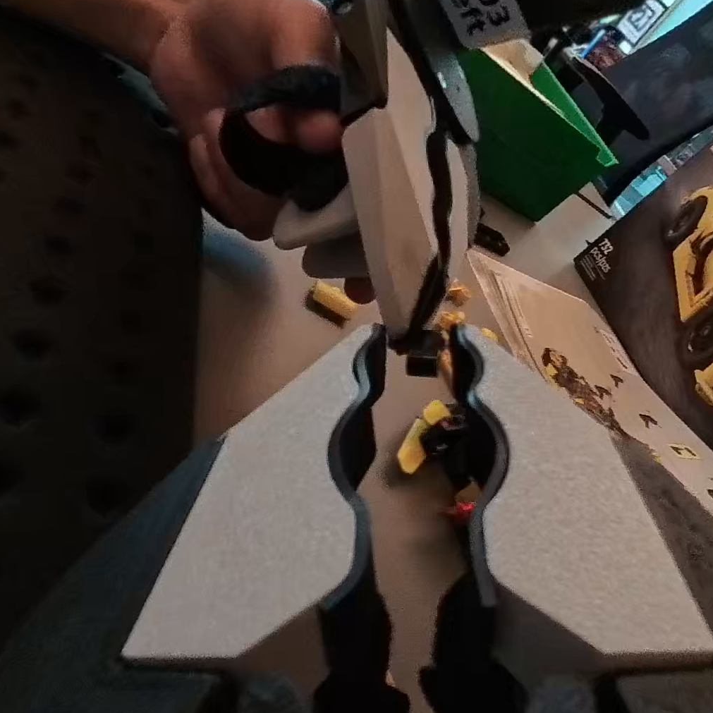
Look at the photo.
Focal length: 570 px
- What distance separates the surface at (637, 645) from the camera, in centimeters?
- 5.9cm.
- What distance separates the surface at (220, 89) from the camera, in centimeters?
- 25.4cm.
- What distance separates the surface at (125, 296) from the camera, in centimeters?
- 20.3cm.
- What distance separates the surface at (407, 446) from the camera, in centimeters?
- 25.5cm.
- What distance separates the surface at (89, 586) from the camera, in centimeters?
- 7.4cm.
